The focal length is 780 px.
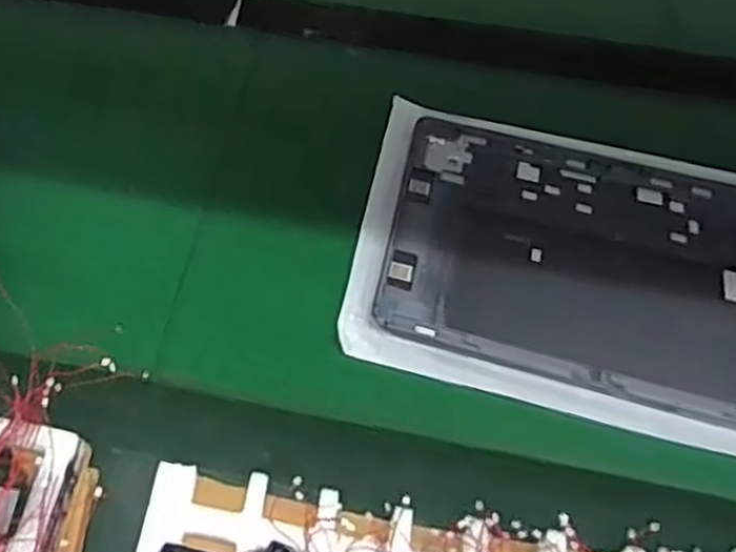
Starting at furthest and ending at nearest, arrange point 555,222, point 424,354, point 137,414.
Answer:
1. point 555,222
2. point 424,354
3. point 137,414

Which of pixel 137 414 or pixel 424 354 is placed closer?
pixel 137 414

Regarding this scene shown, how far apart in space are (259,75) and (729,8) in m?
0.380

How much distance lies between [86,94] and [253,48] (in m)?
0.133

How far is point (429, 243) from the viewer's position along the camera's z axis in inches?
19.67

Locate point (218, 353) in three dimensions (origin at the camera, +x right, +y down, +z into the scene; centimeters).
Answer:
(-9.0, 4.3, 45.9)

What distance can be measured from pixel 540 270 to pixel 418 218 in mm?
80

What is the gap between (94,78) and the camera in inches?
21.65

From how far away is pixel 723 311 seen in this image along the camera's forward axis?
507 millimetres

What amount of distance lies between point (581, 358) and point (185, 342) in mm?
227

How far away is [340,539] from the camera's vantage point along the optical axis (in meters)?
0.374

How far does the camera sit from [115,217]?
493 millimetres

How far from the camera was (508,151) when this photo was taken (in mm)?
546

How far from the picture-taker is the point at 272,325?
0.469 meters

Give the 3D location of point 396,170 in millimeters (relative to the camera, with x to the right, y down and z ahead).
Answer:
(17, -72, 520)

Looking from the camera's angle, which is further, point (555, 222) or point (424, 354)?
point (555, 222)

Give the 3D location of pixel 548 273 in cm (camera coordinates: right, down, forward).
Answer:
(10.6, -0.5, 50.2)

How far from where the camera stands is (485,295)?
489 mm

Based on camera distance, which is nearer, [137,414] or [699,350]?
[137,414]

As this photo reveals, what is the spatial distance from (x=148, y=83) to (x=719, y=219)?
40.1cm

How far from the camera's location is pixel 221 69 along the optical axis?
56.9cm

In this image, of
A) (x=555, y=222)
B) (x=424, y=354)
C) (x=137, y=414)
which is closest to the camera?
(x=137, y=414)

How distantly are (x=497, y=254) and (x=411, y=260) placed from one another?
5.5cm
